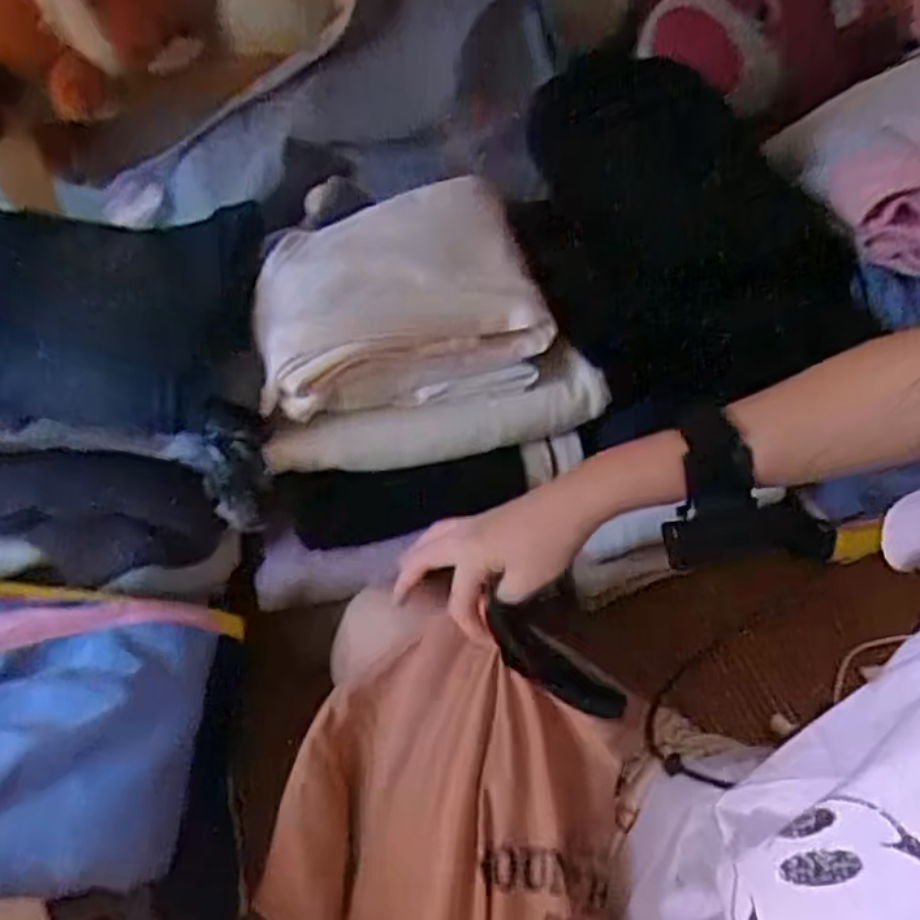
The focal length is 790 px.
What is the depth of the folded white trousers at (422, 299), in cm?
59.8
